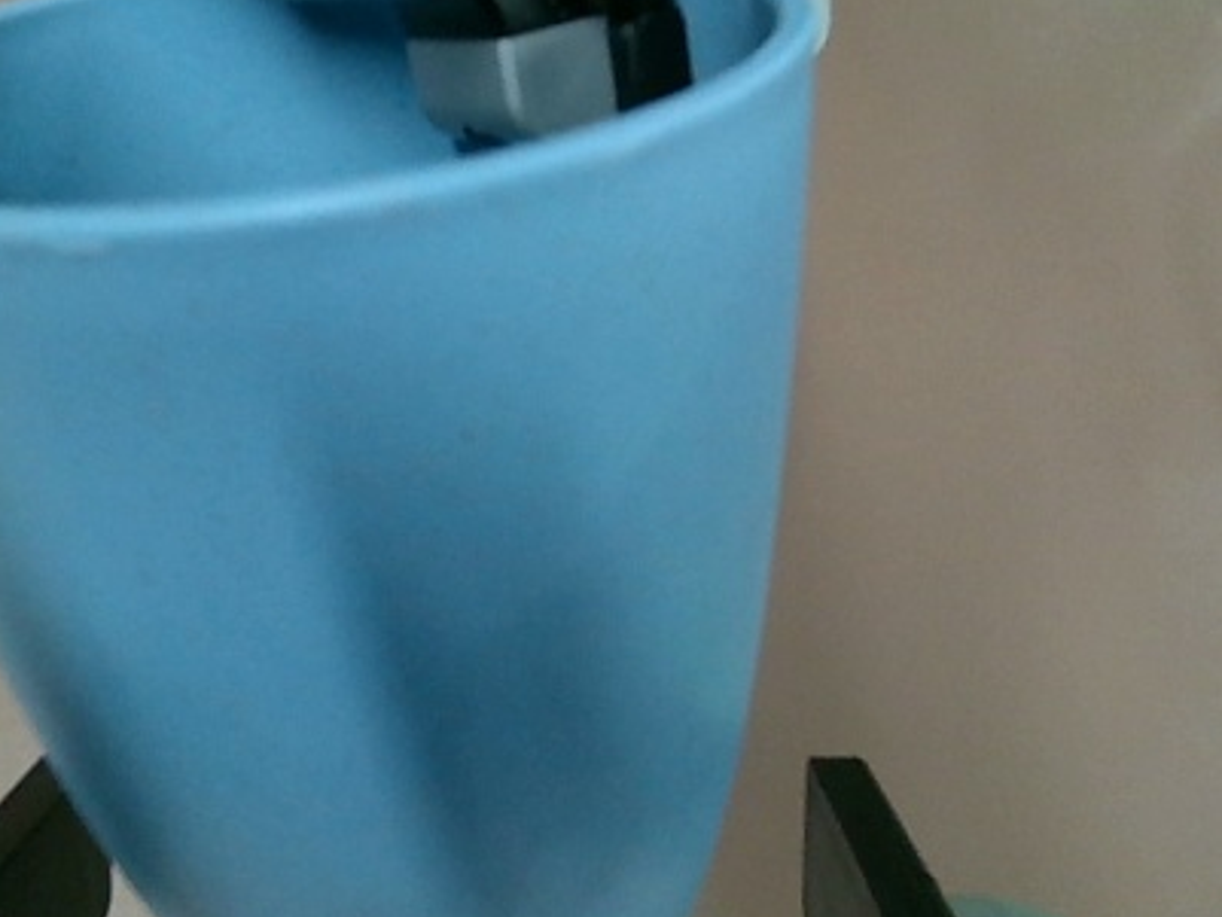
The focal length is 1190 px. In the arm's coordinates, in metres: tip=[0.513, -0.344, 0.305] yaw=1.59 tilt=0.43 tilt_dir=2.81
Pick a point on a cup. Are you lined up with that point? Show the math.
Cup: at (376, 559)
Where the gripper would land: (462, 776)
Gap right in the picture ≈ -0.014 m
Gap up in the picture ≈ 0.018 m
Picture right, in the arm's axes = (cos(yaw), sin(yaw)) = (cos(1.59), sin(1.59)) = (-0.019, 1.000)
Picture up, in the arm's axes = (-sin(yaw), cos(yaw)) = (-1.000, -0.019)
Move = gap right * picture right + gap up * picture up = -0.014 * (-0.019, 1.000) + 0.018 * (-1.000, -0.019) = (-0.018, -0.014) m
Target = tip + move = (0.513, -0.344) + (-0.018, -0.014) = (0.495, -0.358) m
Distance to move = sqrt((-0.018)^2 + (-0.014)^2) = 0.023 m
Lined up (within 0.02 m)? 0.023 >= 0.02, so no
